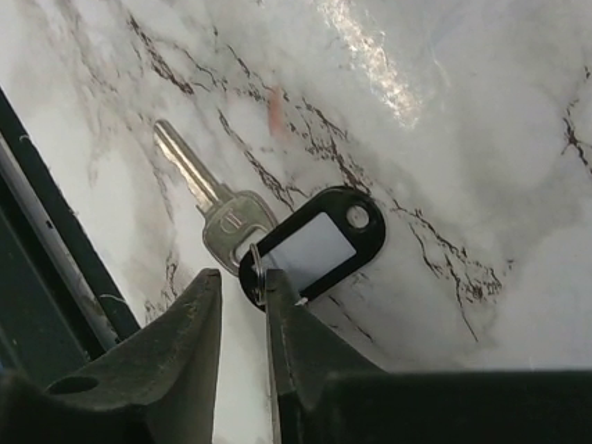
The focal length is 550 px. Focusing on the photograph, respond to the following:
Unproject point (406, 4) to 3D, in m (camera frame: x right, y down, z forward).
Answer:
(0.025, -0.049, 0.122)

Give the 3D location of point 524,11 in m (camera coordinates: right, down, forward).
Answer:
(0.047, -0.043, 0.112)

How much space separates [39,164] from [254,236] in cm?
9.5

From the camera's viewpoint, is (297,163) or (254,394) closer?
(297,163)

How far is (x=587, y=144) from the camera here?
0.114 metres

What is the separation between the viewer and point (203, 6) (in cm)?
14.5

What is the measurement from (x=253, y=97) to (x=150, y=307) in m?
0.085

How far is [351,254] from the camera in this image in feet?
0.468

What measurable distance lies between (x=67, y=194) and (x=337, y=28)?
0.116m

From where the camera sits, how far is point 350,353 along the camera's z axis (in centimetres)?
9.0

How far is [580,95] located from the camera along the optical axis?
0.112 metres

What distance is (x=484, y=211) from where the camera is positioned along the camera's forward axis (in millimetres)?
128

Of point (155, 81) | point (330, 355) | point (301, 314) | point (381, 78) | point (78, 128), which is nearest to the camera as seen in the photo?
point (330, 355)

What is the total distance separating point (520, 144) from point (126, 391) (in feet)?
0.311

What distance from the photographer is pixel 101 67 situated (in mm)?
167

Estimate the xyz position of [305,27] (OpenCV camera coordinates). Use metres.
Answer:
(0.002, -0.048, 0.134)

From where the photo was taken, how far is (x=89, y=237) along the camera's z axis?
0.630ft

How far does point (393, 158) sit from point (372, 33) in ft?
0.098

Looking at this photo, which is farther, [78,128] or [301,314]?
[78,128]

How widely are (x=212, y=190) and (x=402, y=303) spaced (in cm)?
6.3

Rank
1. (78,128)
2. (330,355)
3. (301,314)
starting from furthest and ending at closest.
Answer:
(78,128), (301,314), (330,355)

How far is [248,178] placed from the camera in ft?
0.504

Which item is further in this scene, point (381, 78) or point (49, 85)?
point (49, 85)
